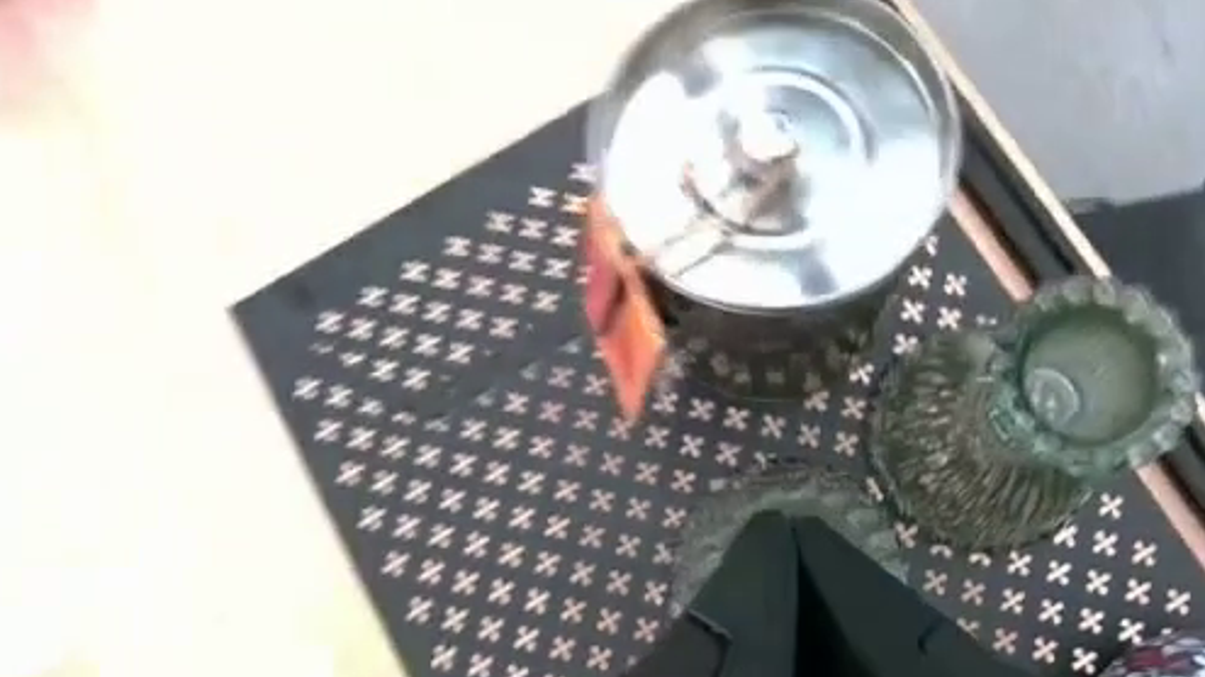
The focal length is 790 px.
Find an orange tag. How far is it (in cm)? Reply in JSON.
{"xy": [617, 300], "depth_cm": 16.5}
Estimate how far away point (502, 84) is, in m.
0.420
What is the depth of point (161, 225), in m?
0.417
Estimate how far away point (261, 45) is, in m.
0.433
